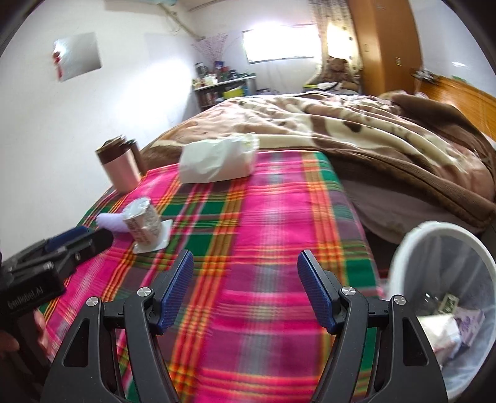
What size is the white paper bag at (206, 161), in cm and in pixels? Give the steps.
Actual size ≈ 14.4 cm
Opposite edges: (178, 166), (256, 153)
Apparent size = √((256 - 178)² + (166 - 153)²) = 79 px
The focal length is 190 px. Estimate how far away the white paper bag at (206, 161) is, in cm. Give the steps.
Depth = focal length · actual size / apparent size = 190 · 14.4 / 79 = 34.6 cm
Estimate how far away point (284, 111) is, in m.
0.88
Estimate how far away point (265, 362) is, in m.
0.12
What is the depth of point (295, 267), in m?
0.19
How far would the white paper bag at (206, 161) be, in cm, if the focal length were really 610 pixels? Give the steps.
Depth = focal length · actual size / apparent size = 610 · 14.4 / 79 = 111.2 cm
